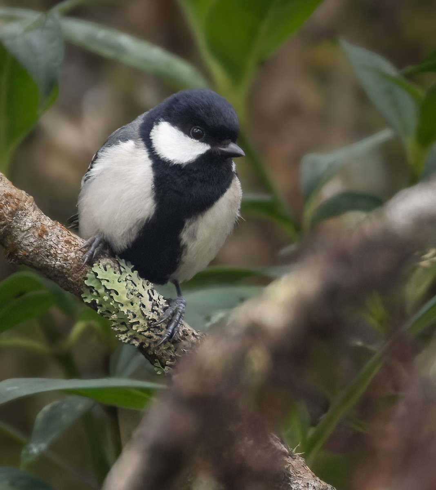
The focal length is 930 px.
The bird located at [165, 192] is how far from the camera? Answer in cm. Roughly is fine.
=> 32 cm.
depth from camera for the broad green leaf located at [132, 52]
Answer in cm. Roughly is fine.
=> 35 cm.
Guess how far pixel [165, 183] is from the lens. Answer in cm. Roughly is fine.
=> 32 cm.
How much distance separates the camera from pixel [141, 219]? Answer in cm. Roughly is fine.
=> 32 cm.
